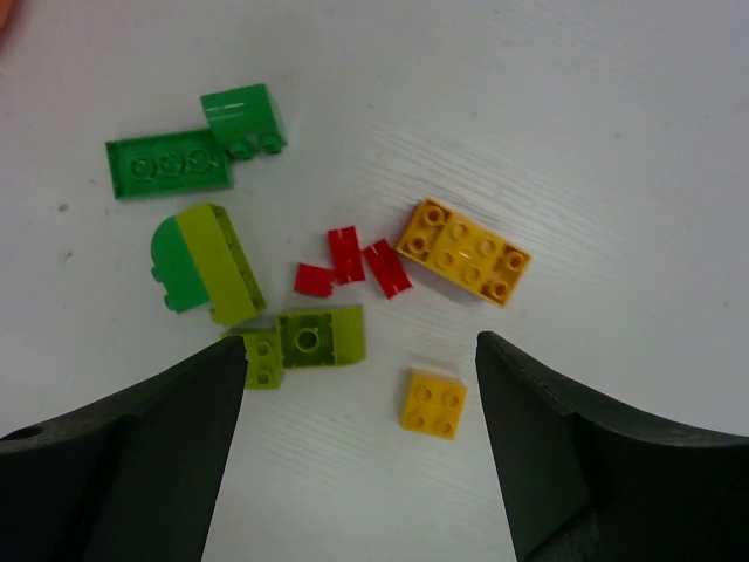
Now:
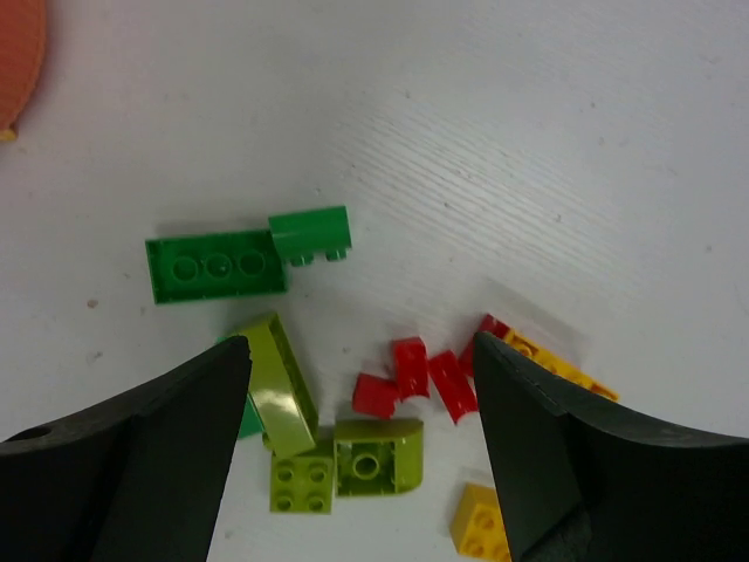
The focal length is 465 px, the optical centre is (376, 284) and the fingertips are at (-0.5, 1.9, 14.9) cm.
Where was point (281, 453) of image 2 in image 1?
[227, 324]
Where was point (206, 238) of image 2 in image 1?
[157, 138]
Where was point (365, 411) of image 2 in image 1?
[307, 294]
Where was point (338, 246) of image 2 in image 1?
[268, 131]
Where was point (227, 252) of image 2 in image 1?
[177, 151]
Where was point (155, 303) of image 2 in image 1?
[114, 197]
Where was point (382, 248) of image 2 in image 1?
[315, 147]
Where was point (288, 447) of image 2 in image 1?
[233, 318]
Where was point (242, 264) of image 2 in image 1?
[191, 162]
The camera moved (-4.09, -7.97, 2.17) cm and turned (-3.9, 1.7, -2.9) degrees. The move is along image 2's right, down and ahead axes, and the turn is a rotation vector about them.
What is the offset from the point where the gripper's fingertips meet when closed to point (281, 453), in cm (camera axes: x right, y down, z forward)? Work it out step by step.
Same point in image 1: (227, 324)
Lens distortion: small
Without the rotation = (227, 324) rotated by (3.9, -1.7, 2.9) degrees = (211, 285)
Shift in y = 285 - 453 = -168 px
Pixels from centre = 285 - 284 = 1 px
Depth = (focal length * move down - pixels from centre * move ahead) / shift = (465 * (-7.97) - 1 * 2.17) / (-168) = (-3706.05 - 2.17) / (-168) = -3708.22 / (-168) = 22.1 cm
Right of the camera = (x - centre x) * depth / focal length = (281 - 376) * 22.1 / 465 = -4.5 cm
Down from the camera = (y - centre y) * depth / focal length = (453 - 284) * 22.1 / 465 = 8.0 cm
Offset = (right, down, depth) - fingertips = (-4.5, 8.0, 22.1) - (-0.5, 1.9, 14.9) = (-4.0, 6.1, 7.2) cm
Is that point where the fingertips would close? no
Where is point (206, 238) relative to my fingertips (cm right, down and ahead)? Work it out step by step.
Same point in image 1: (157, 138)
Lens distortion: small
Without the rotation = (157, 138) rotated by (3.9, -1.7, 2.9) degrees = (143, 88)
Shift in y = 88 - 238 = -150 px
Pixels from centre = 88 - 284 = -196 px
Depth = (focal length * move down - pixels from centre * move ahead) / shift = (465 * (-7.97) - (-196) * 2.17) / (-150) = (-3706.05 - (-425.32)) / (-150) = -3280.73 / (-150) = 21.9 cm
Right of the camera = (x - centre x) * depth / focal length = (206 - 376) * 21.9 / 465 = -8.0 cm
Down from the camera = (y - centre y) * depth / focal length = (238 - 284) * 21.9 / 465 = -2.2 cm
Offset = (right, down, depth) - fingertips = (-8.0, -2.2, 21.9) - (-0.5, 1.9, 14.9) = (-7.5, -4.1, 7.0) cm
Is that point where the fingertips would close? no
